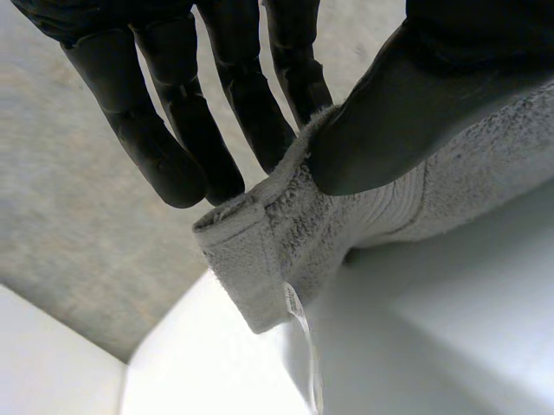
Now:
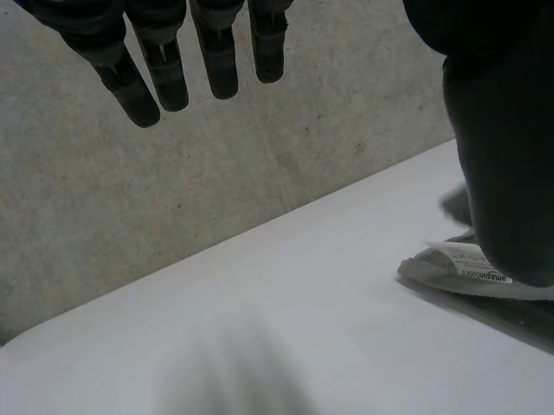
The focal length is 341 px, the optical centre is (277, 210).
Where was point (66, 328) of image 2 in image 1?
[172, 331]
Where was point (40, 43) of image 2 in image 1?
[20, 88]
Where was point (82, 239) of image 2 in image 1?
[146, 251]
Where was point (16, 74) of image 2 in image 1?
[15, 128]
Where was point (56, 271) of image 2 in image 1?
[138, 288]
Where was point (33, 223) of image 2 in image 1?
[99, 255]
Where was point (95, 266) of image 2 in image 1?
[168, 270]
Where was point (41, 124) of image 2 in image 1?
[61, 164]
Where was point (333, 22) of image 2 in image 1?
out of view
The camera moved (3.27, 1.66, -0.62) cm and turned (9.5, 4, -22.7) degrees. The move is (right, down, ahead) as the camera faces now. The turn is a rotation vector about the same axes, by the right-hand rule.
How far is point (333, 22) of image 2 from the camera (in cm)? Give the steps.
In image 1: out of view, so can't triangulate
Depth by eye ≈ 72.9 cm
